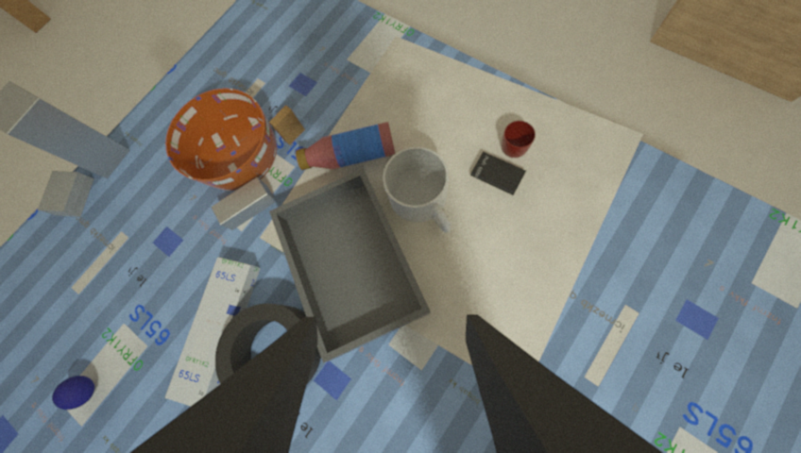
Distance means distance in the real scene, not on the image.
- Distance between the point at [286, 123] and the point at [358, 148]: 12 cm
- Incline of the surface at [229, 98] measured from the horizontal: 82°
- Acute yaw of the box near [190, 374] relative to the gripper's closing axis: 76°
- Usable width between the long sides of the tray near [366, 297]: 12 cm
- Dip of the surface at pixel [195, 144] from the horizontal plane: 79°
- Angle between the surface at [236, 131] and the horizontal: 0°
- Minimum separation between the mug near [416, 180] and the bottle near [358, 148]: 2 cm
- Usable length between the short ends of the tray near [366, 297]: 19 cm
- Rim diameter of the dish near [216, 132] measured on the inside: 14 cm
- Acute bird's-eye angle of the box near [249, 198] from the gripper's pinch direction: 33°
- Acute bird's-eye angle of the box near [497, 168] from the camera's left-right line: 30°
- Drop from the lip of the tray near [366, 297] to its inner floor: 3 cm
